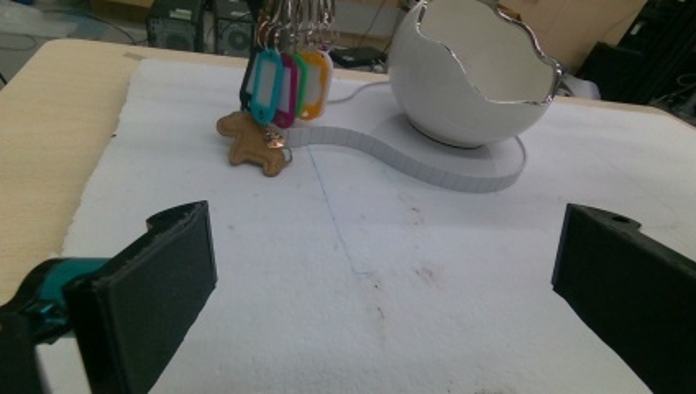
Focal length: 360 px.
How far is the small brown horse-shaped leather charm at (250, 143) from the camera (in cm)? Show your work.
Physical span ≈ 3.2 cm
Opposite edges: (232, 161), (265, 131)
Apparent span = √((265 - 232)² + (161 - 131)²) = 45 px
Depth = focal length × physical span / apparent span = 360 × 3.2 / 45 = 25.6 cm
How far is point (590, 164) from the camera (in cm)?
37.1
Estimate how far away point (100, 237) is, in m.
0.175
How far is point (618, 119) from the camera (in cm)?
51.7
